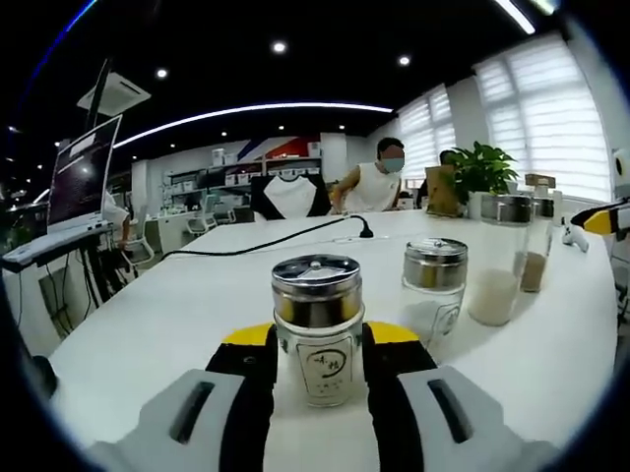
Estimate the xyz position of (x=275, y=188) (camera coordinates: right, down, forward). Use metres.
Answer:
(-0.267, -0.257, 1.141)

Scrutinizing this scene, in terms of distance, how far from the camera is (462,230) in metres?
0.554

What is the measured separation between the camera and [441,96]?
7.825ft

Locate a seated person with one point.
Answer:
(378, 177)

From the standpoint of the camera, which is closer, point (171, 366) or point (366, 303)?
point (171, 366)

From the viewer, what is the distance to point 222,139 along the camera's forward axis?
14.791 feet

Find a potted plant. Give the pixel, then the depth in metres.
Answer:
[479,173], 0.657 metres

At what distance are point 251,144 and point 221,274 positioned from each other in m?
5.320

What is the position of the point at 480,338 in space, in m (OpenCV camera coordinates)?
(0.139, 0.092, 0.122)

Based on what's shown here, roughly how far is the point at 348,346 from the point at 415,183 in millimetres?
4136

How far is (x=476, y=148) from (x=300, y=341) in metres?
1.049

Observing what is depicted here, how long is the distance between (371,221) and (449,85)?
3.053 metres

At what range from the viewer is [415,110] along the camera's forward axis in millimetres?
3163

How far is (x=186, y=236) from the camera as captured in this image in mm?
2807

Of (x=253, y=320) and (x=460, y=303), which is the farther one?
(x=253, y=320)

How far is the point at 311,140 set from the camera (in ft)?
16.365

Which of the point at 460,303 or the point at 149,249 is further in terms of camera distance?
the point at 149,249

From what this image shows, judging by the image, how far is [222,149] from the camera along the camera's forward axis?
441.4 centimetres

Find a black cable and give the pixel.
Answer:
(285,236)

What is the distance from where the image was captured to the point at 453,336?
138 millimetres
